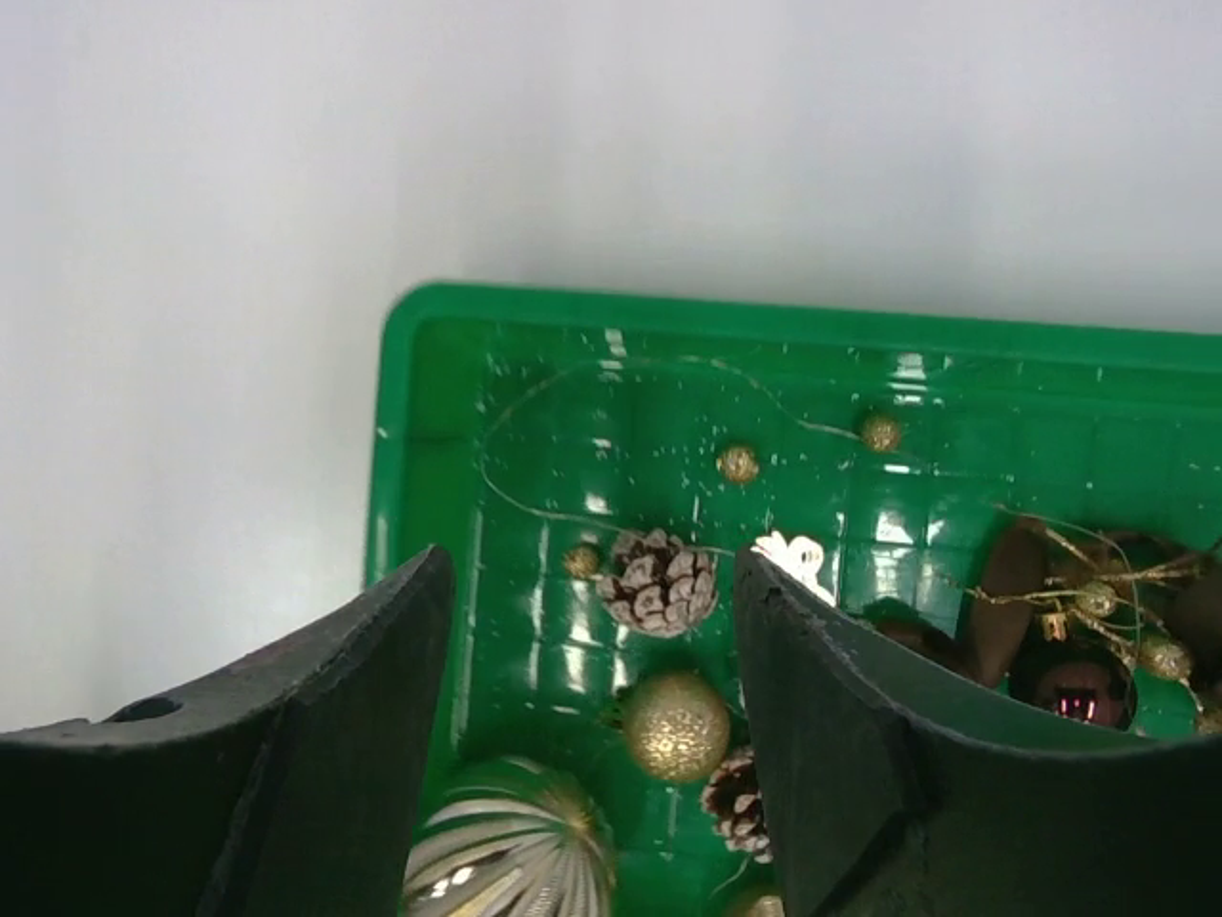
### Is the gold glitter ball narrower than a width of 3.3 inches?
Yes.

### On screen, must the pinecone move down or up to reach the tray at x=396, y=440?
Up.

### Is the pinecone more than 0.7 inches wide from edge to edge?
Yes.

### Keeping the camera still, which direction would the dark red bauble have to move to be centred left-to-right in the image? Answer left or right.
Left.

### Determine whether the tray at x=396, y=440 must move left or right to become horizontally centred in the image.
Right.

### To move the pinecone at x=659, y=579 onto the spot where the gold glitter ball at x=678, y=726 is, which way and how far in camera left/right, up/down and forward/back? A rough figure will do.
Right 0 inches / down 2 inches / back 0 inches.

